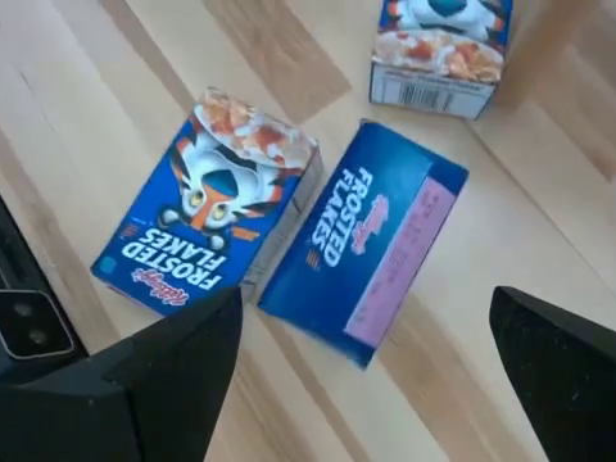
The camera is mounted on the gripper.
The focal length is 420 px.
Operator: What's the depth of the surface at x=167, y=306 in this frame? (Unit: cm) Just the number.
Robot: 21.4
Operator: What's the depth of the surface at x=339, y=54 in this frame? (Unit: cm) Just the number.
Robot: 28.1
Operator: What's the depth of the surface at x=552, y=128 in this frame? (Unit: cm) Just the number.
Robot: 25.3
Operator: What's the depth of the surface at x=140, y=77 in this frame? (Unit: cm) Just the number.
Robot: 29.1
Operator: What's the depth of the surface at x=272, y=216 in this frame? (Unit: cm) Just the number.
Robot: 21.9
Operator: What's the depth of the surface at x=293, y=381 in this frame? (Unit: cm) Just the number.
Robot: 23.9
